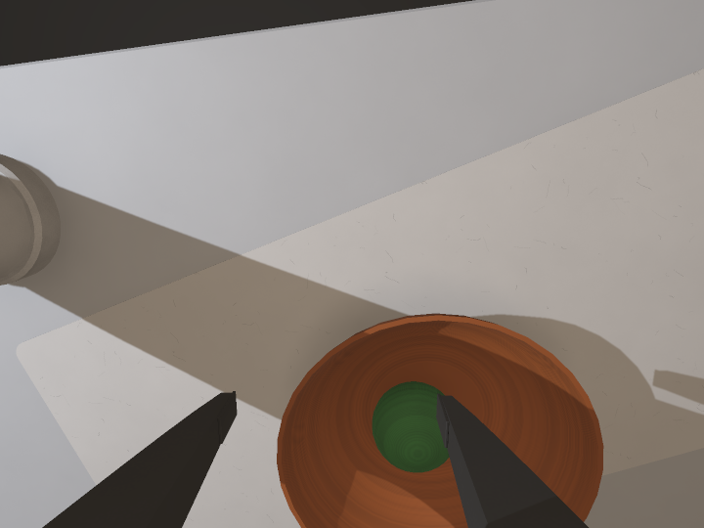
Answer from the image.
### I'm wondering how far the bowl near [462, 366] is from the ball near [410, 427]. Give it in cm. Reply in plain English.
As the crow flies, the ball near [410, 427] to the bowl near [462, 366] is 6.6 cm.

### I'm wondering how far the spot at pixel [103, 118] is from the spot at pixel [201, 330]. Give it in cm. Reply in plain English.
As the crow flies, the spot at pixel [201, 330] to the spot at pixel [103, 118] is 15.7 cm.

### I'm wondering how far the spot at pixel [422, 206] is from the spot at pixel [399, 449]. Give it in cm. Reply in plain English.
As the crow flies, the spot at pixel [399, 449] to the spot at pixel [422, 206] is 15.3 cm.

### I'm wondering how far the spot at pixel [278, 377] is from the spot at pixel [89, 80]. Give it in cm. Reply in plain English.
As the crow flies, the spot at pixel [89, 80] to the spot at pixel [278, 377] is 23.7 cm.

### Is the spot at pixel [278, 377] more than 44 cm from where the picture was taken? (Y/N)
N

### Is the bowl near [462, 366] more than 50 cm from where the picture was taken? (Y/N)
N

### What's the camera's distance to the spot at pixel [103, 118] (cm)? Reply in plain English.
Measured from the camera, the spot at pixel [103, 118] is 29.5 cm away.

